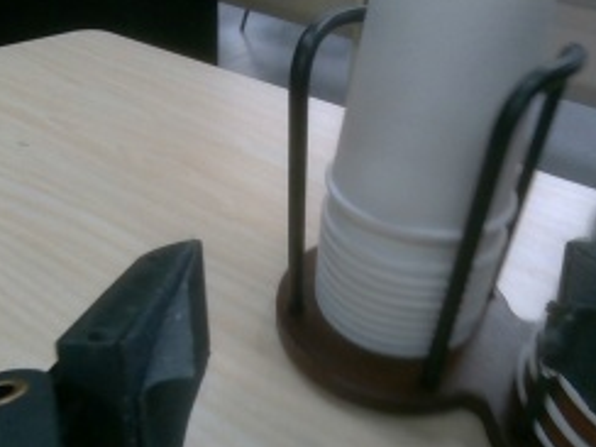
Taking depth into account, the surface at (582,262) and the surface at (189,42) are 1336mm apart.
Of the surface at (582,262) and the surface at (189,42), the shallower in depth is the surface at (582,262).
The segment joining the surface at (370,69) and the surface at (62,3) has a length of 1191mm.
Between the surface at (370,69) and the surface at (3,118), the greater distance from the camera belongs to the surface at (3,118).
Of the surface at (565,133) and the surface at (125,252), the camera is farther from the surface at (565,133).
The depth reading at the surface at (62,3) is 1160mm.
